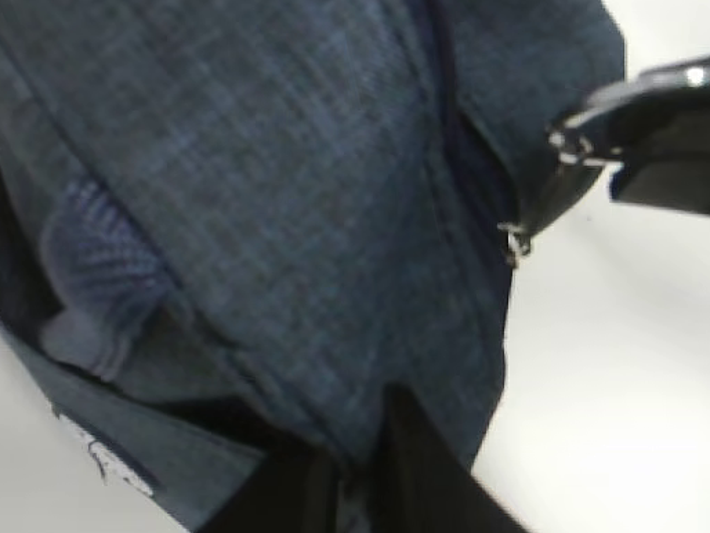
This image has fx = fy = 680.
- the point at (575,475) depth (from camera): 0.29 metres.
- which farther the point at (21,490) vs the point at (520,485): The point at (520,485).
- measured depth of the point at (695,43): 0.43 metres.
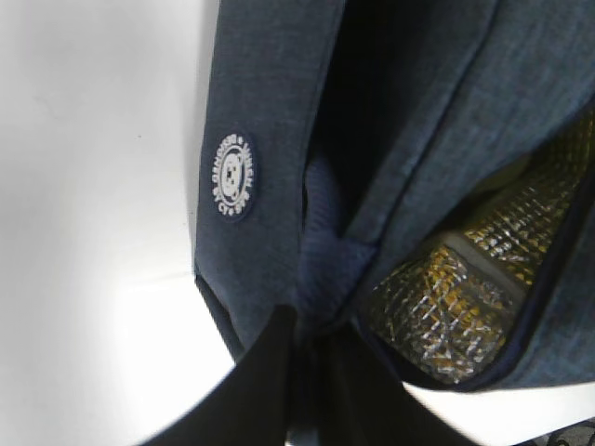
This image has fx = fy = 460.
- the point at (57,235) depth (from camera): 0.25 metres.
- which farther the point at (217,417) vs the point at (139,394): The point at (139,394).
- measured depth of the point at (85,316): 0.26 metres.
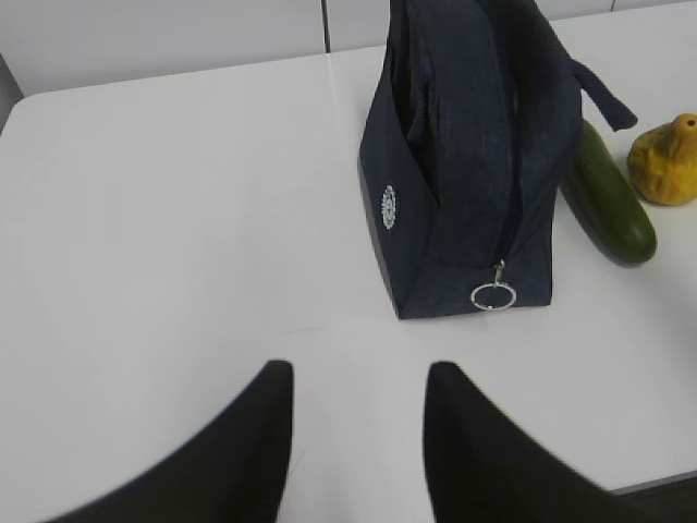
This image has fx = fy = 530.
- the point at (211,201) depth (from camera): 0.45 metres.
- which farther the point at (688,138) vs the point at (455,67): The point at (688,138).
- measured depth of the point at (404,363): 0.35 metres.
